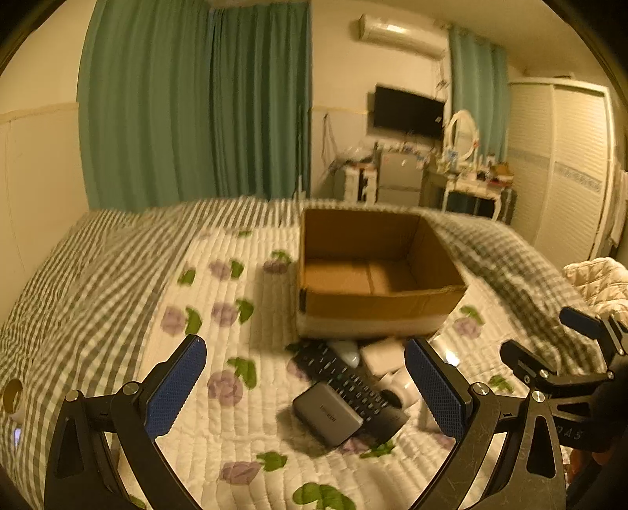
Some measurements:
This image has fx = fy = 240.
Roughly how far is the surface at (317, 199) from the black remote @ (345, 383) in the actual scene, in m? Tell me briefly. It comes to 2.18 m.
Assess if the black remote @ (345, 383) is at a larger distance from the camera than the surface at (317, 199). No.
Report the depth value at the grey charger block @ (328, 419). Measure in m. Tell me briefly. Maybe 0.20 m.
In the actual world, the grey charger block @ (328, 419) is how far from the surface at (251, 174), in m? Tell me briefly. Close to 2.29 m.
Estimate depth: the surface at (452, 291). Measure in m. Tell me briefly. Estimated at 0.25 m.
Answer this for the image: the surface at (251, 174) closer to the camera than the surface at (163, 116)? No.
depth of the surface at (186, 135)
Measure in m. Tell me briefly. It's roughly 1.41 m from the lens.
